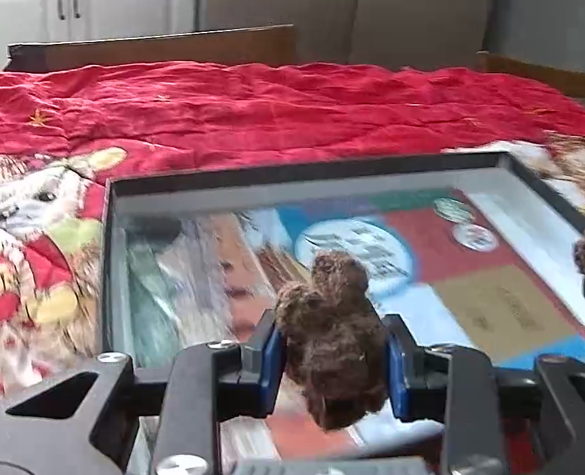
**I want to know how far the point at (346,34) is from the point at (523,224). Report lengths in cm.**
118.4 cm.

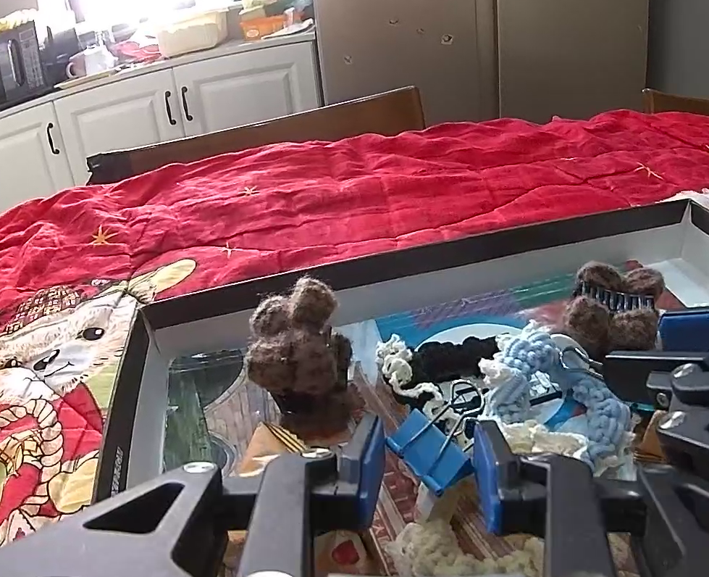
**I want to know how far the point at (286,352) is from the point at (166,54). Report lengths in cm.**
170.5 cm.

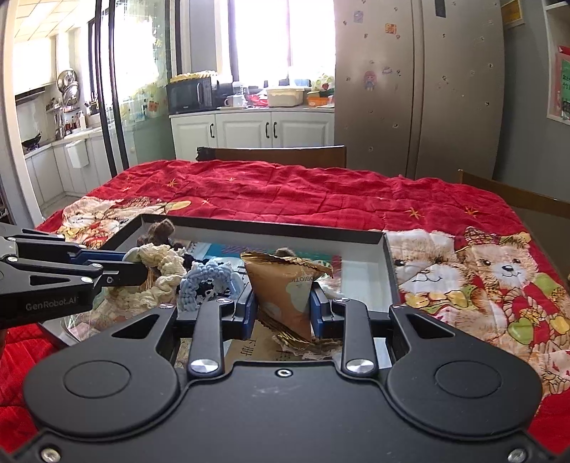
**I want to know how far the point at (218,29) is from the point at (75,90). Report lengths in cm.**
246.3 cm.

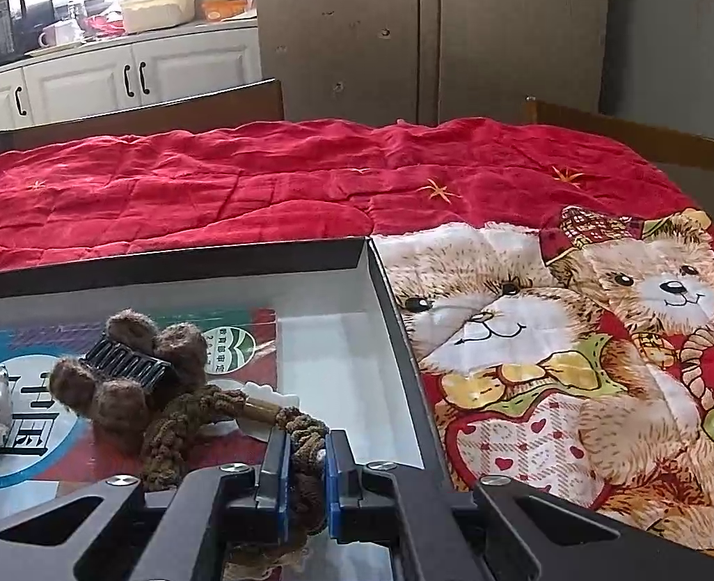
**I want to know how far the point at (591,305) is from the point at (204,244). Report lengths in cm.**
22.4 cm.

